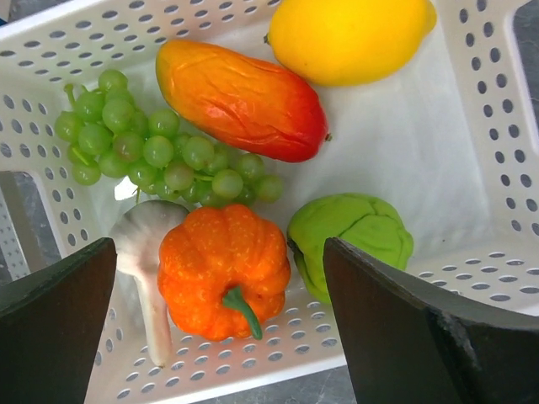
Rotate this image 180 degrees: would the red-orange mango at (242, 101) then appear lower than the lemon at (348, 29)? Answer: No
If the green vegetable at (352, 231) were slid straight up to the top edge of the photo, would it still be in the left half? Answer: No
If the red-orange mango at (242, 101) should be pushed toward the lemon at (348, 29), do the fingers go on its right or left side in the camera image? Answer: Left
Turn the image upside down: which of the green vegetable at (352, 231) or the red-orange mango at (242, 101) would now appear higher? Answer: The green vegetable
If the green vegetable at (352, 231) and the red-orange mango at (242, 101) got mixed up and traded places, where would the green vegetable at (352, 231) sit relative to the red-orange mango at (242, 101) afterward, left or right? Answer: Left
